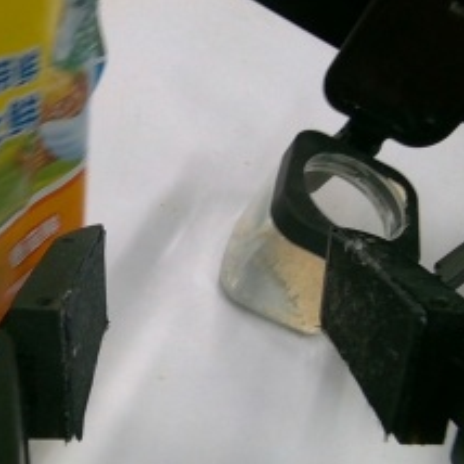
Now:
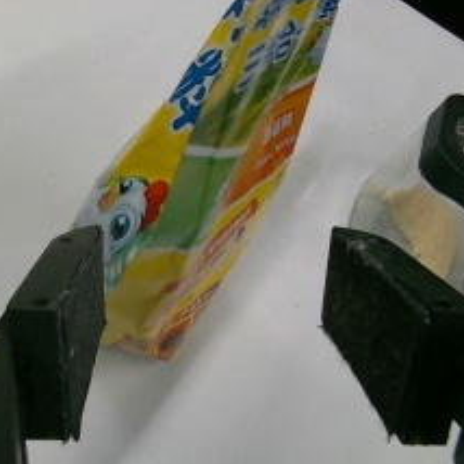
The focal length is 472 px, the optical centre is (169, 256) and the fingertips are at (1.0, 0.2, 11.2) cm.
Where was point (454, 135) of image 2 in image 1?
[301, 180]
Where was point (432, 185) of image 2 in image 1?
[284, 237]
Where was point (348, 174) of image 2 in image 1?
[219, 214]
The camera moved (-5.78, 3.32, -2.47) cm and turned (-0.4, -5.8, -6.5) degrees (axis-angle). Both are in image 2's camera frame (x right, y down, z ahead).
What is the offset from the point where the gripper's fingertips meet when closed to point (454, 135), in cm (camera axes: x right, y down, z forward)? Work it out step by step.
Same point in image 1: (301, 180)
Lens distortion: small
Without the rotation = (301, 180) rotated by (0.4, 5.8, 6.5) degrees = (363, 193)
Parallax in x = 363 - 454 = -91 px
Pixels from centre = 363 - 169 = 194 px
Depth = (focal length * move right - pixels from centre * move ahead) / parallax = (472 * (-5.78) - 194 * (-2.47)) / (-91) = (-2728.16 - (-479.18)) / (-91) = -2248.98 / (-91) = 24.7 cm
Right of the camera = (x - centre x) * depth / focal length = (454 - 169) * 24.7 / 472 = 14.9 cm
Down from the camera = (y - centre y) * depth / focal length = (135 - 256) * 24.7 / 472 = -6.3 cm
Offset = (right, down, depth) - fingertips = (14.9, -6.3, 24.7) - (1.0, 0.2, 11.2) = (13.9, -6.5, 13.5) cm
Between the fingers? no
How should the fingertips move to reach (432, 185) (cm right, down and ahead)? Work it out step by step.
Same point in image 1: (284, 237)
Lens distortion: small
Without the rotation = (284, 237) rotated by (0.4, 5.8, 6.5) degrees = (338, 249)
Parallax in x = 338 - 432 = -94 px
Pixels from centre = 338 - 169 = 169 px
Depth = (focal length * move right - pixels from centre * move ahead) / parallax = (472 * (-5.78) - 169 * (-2.47)) / (-94) = (-2728.16 - (-417.43)) / (-94) = -2310.73 / (-94) = 24.6 cm
Right of the camera = (x - centre x) * depth / focal length = (432 - 169) * 24.6 / 472 = 13.7 cm
Down from the camera = (y - centre y) * depth / focal length = (185 - 256) * 24.6 / 472 = -3.7 cm
Offset = (right, down, depth) - fingertips = (13.7, -3.7, 24.6) - (1.0, 0.2, 11.2) = (12.7, -3.9, 13.4) cm
Between the fingers? no
